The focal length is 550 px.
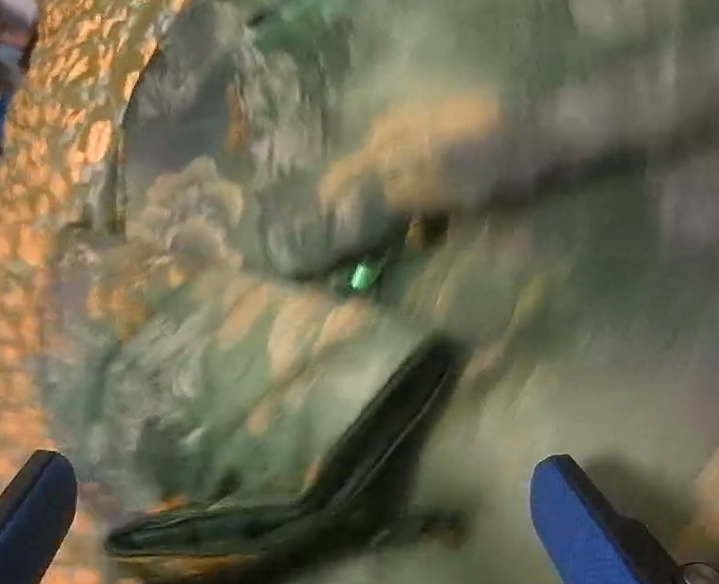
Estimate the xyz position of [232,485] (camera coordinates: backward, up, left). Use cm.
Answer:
(-19.9, -7.4, 4.7)

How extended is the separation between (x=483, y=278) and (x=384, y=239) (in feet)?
0.16

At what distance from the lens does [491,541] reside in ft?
0.43

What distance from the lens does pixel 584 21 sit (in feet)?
0.46

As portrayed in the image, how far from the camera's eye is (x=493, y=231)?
0.16 metres

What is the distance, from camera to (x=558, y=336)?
13.4 cm

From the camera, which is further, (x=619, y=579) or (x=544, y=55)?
(x=544, y=55)

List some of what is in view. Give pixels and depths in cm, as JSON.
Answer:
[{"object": "jacket", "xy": [574, 66], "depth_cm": 14.2}]

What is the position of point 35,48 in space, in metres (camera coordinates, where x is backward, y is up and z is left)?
(-1.209, 0.672, 0.861)

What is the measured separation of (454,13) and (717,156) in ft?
0.37

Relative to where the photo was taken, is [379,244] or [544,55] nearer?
[544,55]

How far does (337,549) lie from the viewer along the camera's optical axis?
17.0 centimetres

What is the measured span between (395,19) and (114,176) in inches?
9.53

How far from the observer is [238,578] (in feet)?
0.64

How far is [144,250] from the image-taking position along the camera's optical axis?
311 millimetres

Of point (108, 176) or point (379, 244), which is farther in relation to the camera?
point (108, 176)

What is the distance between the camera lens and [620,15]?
0.13 metres

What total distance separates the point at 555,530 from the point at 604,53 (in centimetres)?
12.3
